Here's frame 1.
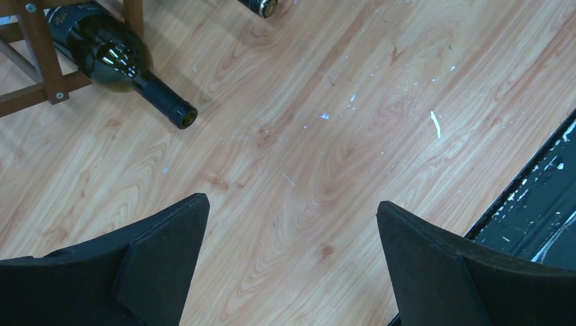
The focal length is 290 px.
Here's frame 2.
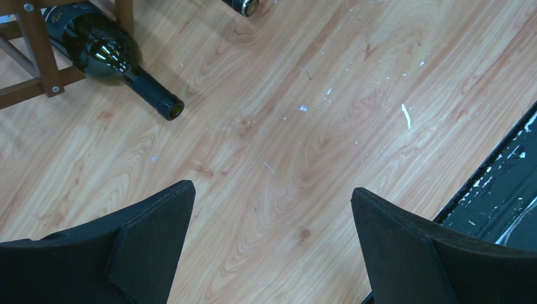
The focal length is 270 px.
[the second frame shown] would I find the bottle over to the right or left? Left
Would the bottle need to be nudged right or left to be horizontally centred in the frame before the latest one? Right
